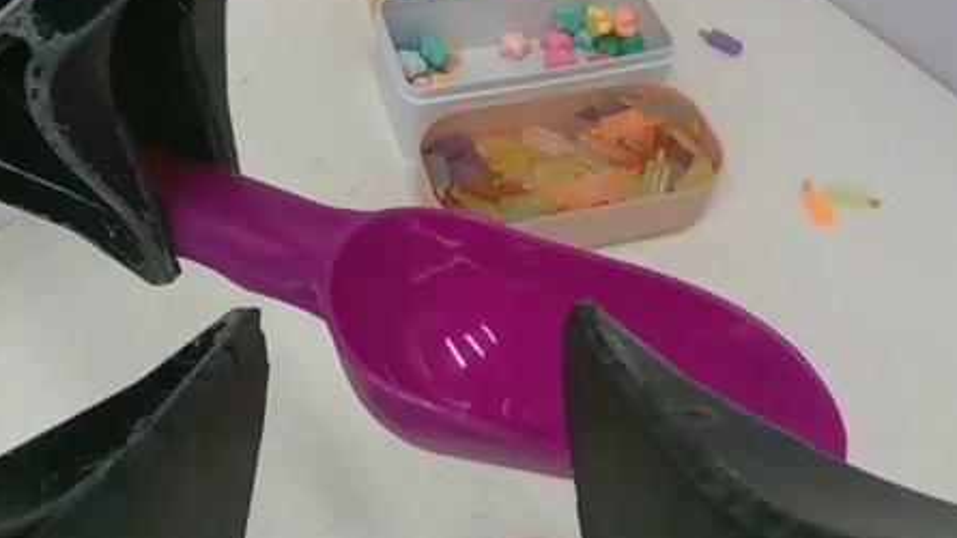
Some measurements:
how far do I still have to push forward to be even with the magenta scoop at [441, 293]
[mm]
49 mm.
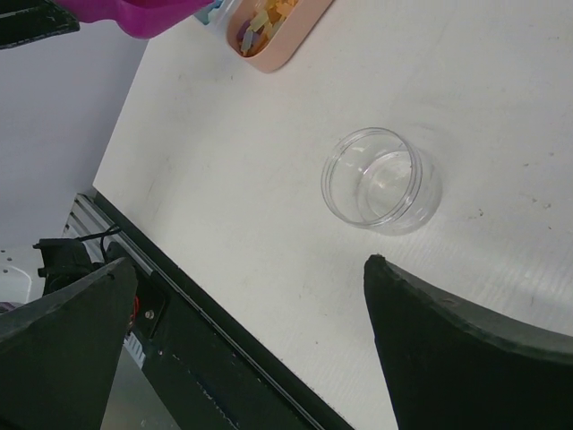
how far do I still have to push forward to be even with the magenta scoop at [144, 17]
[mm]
315 mm.
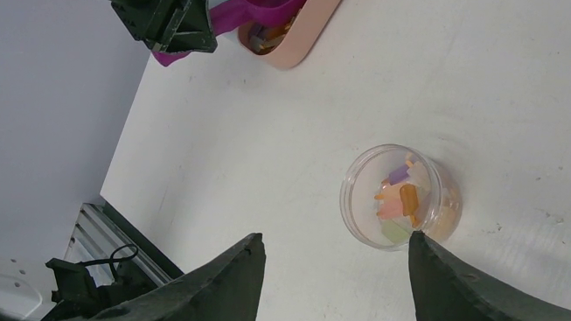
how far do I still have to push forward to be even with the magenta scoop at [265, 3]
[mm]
360 mm.
